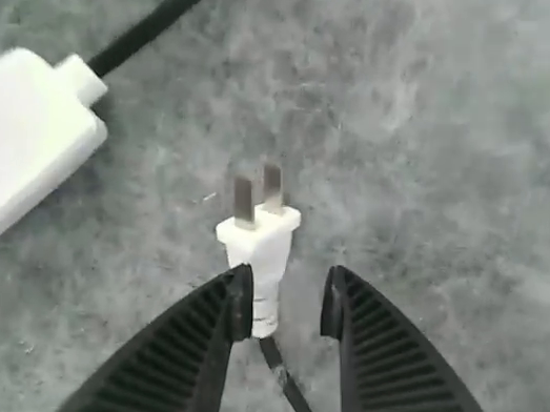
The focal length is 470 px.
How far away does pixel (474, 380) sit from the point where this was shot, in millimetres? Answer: 156 mm
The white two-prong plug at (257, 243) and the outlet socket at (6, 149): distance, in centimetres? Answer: 6.4 cm
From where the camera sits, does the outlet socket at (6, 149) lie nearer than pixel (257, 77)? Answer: yep
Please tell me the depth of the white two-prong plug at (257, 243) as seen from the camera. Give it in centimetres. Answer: 12.9 cm
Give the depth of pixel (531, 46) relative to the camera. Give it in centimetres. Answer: 13.9 cm
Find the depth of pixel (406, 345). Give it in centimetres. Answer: 9.4 cm
